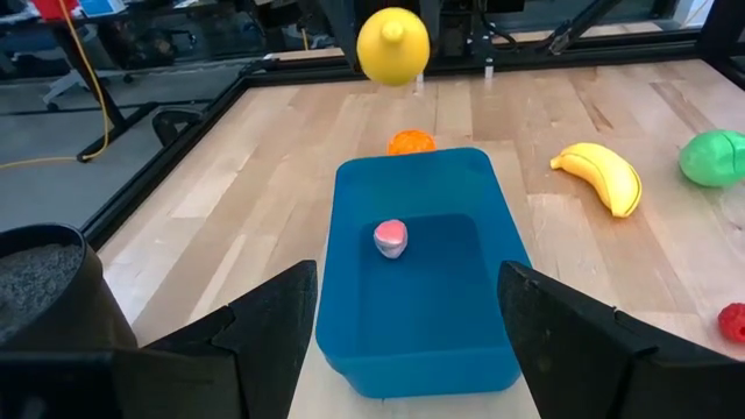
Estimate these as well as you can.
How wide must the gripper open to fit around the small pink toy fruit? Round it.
1in
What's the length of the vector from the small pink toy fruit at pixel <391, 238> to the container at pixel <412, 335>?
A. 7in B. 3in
B
